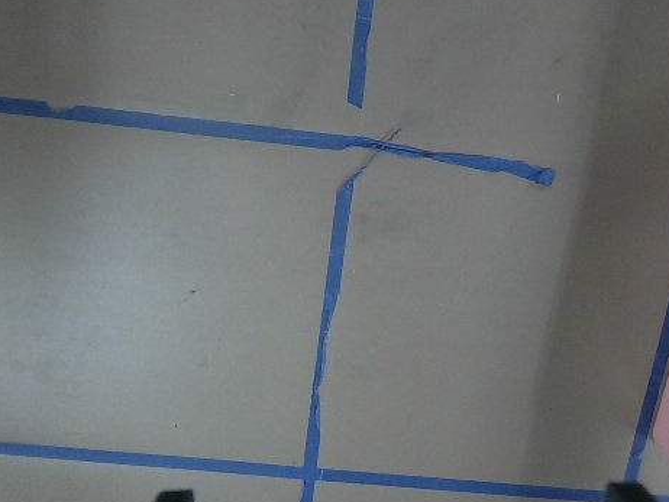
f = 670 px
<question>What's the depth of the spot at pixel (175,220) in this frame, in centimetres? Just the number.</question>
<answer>44.5</answer>
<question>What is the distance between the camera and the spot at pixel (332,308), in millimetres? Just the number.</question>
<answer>461</answer>
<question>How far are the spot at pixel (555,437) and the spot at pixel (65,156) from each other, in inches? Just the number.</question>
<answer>15.3</answer>
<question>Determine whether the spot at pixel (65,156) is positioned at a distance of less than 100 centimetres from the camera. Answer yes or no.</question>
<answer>Yes.</answer>
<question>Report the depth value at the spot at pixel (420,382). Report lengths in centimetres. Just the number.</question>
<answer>47.5</answer>
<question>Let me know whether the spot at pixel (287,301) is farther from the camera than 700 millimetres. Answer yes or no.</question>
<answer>No.</answer>
